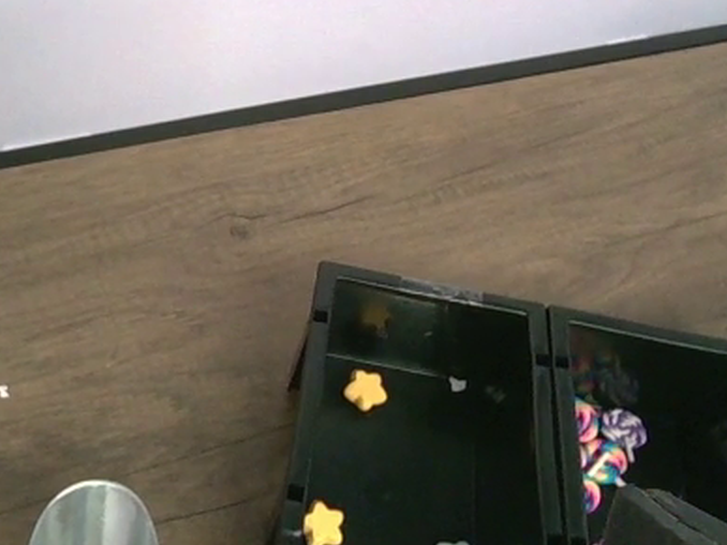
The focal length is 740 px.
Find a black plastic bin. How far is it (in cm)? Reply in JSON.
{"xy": [450, 461], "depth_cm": 40.6}
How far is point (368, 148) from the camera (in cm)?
54.5
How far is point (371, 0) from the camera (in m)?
0.531
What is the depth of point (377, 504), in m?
0.387
